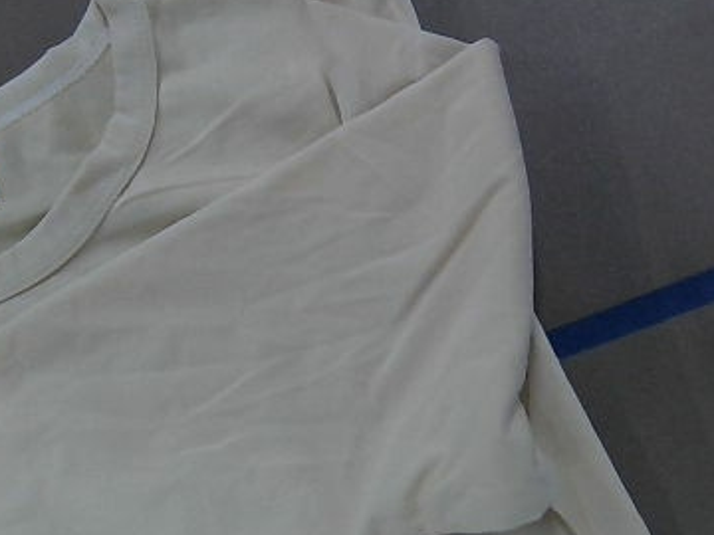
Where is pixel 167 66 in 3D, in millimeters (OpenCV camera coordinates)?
(-71, -75, 345)

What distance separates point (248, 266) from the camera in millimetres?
322

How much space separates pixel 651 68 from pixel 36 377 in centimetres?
24.2

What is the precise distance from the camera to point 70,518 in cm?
32.5

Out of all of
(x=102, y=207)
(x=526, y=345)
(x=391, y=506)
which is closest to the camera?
(x=526, y=345)

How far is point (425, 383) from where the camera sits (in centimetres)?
28.7

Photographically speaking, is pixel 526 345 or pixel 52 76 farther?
pixel 52 76

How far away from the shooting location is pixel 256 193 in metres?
0.323

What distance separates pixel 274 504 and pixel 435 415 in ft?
0.229

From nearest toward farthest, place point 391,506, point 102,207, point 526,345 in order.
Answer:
point 526,345
point 391,506
point 102,207

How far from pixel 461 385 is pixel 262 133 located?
120mm

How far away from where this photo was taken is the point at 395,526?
29.1 centimetres

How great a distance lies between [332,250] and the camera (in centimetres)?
31.1

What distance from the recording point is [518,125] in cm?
30.9

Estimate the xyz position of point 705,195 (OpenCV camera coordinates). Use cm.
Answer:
(10.8, -2.2, 29.1)

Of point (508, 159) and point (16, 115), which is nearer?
point (508, 159)

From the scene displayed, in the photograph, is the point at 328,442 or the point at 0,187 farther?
the point at 0,187

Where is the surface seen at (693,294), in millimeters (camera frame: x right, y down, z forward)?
(104, 8, 288)

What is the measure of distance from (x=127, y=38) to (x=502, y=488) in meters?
0.215

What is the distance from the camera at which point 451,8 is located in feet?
1.054

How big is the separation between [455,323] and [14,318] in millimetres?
174

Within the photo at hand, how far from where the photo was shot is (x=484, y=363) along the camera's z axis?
273mm

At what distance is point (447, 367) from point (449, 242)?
4.0 centimetres
